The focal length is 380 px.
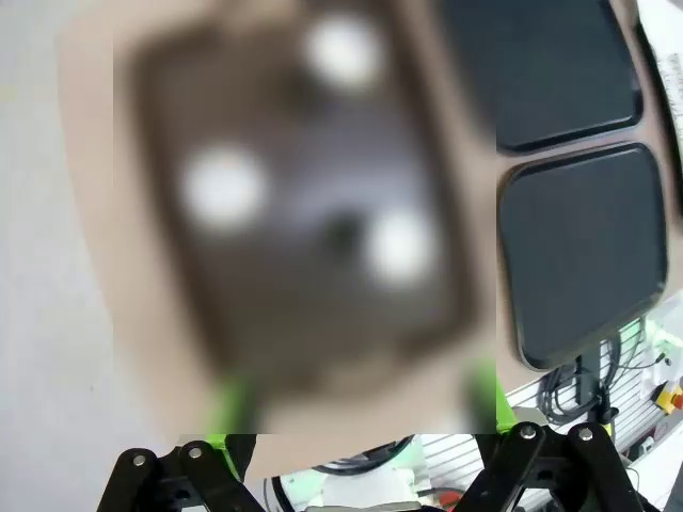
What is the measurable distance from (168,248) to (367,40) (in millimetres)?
287

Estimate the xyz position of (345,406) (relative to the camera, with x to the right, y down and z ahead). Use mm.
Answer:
(-4, 146, 413)

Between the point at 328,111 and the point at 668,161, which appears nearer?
the point at 328,111

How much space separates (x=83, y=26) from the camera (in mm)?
276

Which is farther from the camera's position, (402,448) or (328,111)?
(402,448)

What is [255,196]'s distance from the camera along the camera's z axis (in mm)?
352

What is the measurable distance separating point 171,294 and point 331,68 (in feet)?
0.897

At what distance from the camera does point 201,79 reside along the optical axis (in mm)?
320

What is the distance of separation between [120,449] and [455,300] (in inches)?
17.08

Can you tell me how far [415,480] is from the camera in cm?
61.8

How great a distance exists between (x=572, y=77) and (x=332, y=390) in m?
0.493

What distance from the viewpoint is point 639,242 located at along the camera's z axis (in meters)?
0.468

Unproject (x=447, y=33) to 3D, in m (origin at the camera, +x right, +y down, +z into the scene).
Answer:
(0.109, -0.267, 0.358)

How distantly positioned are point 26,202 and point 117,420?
0.866 feet

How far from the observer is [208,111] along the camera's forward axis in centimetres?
32.8

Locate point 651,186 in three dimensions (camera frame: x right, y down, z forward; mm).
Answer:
(470, -139, 458)

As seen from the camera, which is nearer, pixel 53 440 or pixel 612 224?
pixel 53 440

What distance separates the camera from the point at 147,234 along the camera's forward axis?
33.7 centimetres

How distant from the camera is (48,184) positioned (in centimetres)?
30.4

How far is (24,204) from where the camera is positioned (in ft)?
0.985

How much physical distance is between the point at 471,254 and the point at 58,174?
17.71 inches
